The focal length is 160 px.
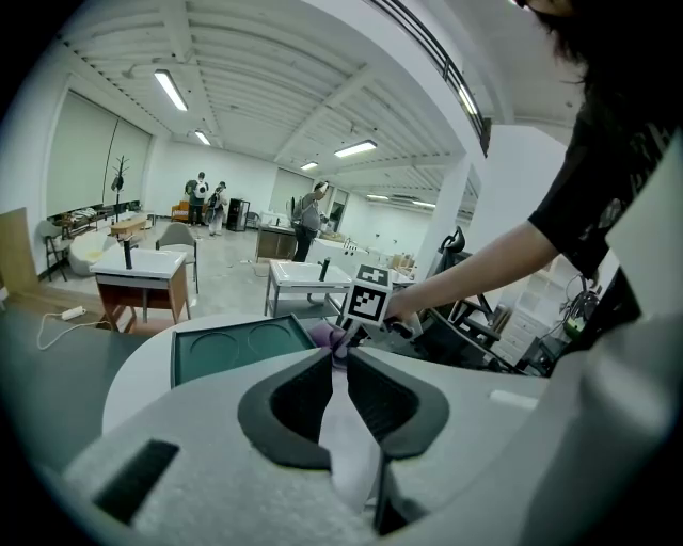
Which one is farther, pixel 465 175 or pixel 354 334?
pixel 465 175

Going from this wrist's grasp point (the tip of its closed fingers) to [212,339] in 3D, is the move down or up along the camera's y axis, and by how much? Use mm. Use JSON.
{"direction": "down", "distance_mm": 72}

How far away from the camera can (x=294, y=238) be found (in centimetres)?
318.0

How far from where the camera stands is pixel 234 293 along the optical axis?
191.1cm

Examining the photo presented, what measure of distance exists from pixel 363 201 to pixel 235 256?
3.595 m

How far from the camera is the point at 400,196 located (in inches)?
163.38

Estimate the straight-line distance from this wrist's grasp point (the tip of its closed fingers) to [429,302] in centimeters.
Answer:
19.4

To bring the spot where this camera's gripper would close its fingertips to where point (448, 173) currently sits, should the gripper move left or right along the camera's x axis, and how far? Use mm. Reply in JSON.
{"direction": "right", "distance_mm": 1409}

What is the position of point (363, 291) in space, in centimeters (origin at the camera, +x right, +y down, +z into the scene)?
(3.4, 3.5, 24.6)

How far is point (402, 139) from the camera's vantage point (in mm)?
2146

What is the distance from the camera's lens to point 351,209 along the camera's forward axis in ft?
14.670

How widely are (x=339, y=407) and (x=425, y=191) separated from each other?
4.906 meters

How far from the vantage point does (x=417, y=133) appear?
6.079 feet

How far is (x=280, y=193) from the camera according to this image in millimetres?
4384

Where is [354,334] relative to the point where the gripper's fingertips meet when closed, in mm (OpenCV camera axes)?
(16, 65, 168)

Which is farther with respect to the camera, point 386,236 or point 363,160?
point 386,236

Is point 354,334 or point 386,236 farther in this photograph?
point 386,236

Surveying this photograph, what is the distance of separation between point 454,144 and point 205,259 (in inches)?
166.71

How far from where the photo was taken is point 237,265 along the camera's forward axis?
2642mm

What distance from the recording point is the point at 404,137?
2.068 m

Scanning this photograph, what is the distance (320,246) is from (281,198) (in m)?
2.098

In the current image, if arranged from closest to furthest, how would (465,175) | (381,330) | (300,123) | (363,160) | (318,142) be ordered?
(381,330), (465,175), (300,123), (318,142), (363,160)

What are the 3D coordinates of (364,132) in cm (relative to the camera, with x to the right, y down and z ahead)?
(40.2, -240.1, 230.7)

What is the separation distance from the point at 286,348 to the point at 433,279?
0.288 metres

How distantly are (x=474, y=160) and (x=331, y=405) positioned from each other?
2971mm

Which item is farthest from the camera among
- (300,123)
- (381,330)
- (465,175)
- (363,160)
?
(363,160)

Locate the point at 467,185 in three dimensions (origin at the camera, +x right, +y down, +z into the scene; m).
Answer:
(2.365, -1.582, 2.348)
